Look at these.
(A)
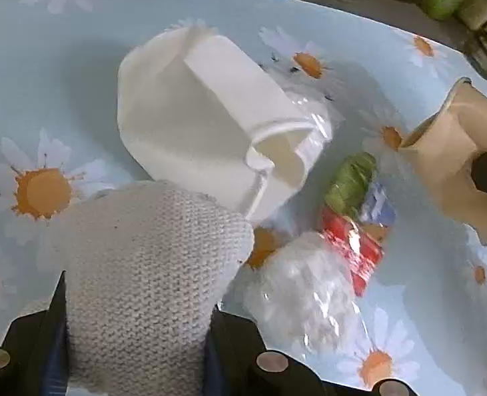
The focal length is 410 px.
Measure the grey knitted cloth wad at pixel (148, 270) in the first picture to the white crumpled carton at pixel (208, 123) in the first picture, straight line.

about 73 millimetres

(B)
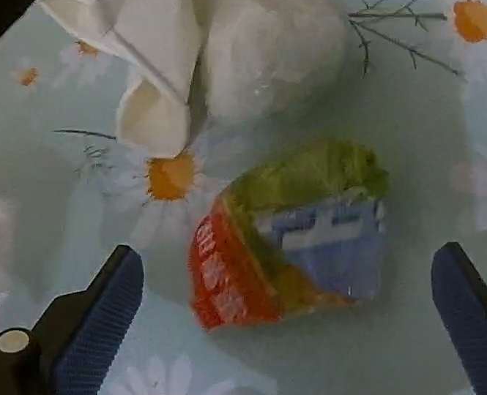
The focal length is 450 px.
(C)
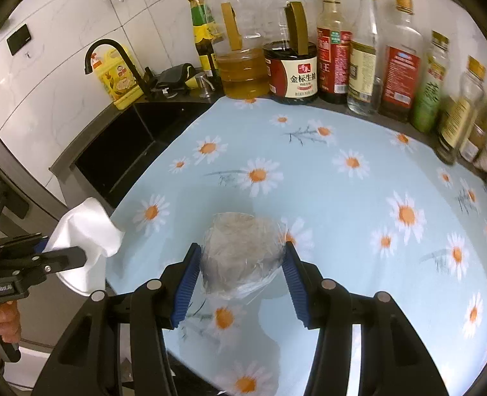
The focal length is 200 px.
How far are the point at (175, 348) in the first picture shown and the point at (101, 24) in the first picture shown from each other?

about 207 millimetres

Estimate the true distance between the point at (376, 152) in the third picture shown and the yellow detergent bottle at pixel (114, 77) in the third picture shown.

about 761 millimetres

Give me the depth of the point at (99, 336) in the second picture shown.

about 92 millimetres

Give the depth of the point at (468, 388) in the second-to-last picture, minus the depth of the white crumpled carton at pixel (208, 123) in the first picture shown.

-36 millimetres

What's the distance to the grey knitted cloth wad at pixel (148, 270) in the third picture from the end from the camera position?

about 91 millimetres

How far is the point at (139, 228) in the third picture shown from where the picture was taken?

about 248 millimetres

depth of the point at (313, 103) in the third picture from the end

about 199 millimetres

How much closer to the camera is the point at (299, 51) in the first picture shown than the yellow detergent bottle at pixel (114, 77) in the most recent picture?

197 millimetres

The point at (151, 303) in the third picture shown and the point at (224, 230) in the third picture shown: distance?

about 59 millimetres

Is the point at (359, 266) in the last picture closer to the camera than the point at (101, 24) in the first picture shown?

yep

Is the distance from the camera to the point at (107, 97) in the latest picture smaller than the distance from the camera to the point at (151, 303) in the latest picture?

nope

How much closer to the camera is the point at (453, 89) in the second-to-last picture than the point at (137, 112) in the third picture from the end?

26 millimetres

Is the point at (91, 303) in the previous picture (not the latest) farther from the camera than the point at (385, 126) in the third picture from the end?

nope

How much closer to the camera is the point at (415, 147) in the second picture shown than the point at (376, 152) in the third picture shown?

94 millimetres

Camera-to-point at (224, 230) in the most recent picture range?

about 111 millimetres

